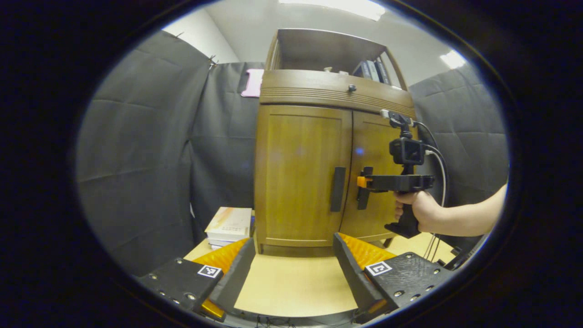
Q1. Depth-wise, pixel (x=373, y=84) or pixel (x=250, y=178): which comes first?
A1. Going with pixel (x=373, y=84).

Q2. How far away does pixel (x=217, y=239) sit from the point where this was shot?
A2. Around 43.9 cm.

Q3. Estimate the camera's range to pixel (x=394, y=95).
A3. That's 38.2 cm.

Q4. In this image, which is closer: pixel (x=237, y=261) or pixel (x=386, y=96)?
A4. Pixel (x=237, y=261) is in front.

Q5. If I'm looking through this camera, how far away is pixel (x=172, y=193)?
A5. About 65.1 cm from the camera.

